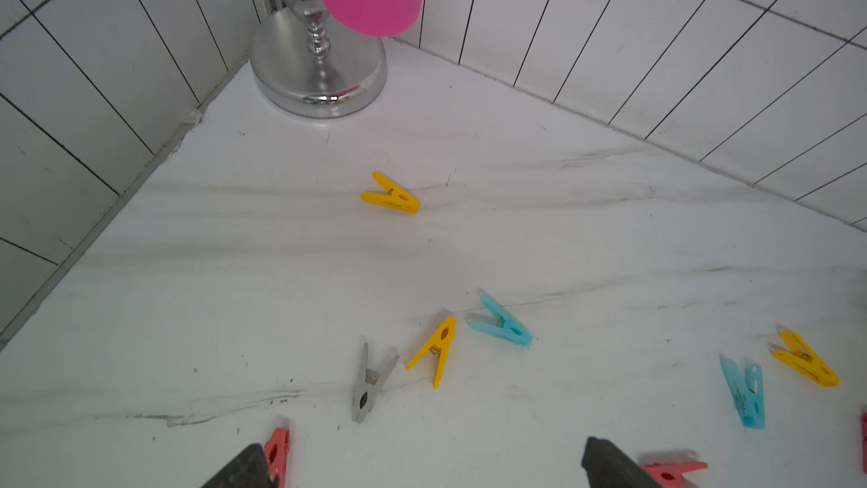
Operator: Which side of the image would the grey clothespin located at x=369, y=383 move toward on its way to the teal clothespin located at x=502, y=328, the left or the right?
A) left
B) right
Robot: B
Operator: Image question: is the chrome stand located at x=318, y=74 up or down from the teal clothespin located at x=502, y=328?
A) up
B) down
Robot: A
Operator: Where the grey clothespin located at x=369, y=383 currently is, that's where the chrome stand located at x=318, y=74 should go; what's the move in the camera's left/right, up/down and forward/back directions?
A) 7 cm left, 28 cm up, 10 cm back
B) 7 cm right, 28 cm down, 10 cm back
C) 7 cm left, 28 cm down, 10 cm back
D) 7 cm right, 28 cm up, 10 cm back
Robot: B
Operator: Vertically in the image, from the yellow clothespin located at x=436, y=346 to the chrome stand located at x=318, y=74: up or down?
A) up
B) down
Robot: A
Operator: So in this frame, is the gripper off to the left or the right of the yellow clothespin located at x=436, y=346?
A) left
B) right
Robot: A
